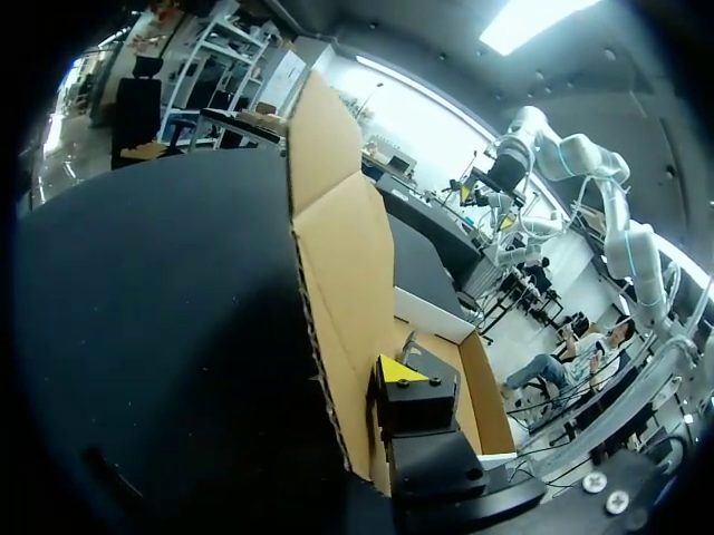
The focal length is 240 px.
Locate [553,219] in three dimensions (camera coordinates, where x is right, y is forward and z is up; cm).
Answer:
(117.2, 110.5, 35.8)

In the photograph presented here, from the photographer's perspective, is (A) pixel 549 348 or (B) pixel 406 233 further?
(A) pixel 549 348

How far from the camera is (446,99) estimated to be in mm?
3155

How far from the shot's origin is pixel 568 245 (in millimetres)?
3924

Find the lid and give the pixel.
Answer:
[335,256]

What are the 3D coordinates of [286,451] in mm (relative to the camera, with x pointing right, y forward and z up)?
(-53, 115, -115)

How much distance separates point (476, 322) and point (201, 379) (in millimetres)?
1989

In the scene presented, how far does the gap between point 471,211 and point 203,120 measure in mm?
4130

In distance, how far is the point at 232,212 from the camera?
0.29 meters

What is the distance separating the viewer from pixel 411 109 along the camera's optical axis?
11.606 ft

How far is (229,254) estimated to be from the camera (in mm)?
229

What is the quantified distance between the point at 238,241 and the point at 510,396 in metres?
2.22

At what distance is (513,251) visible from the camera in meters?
1.65

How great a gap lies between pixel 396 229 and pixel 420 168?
4034mm

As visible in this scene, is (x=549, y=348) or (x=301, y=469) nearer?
(x=301, y=469)

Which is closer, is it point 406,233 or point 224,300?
point 224,300

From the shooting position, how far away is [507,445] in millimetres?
156

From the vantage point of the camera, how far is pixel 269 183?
1.469 feet
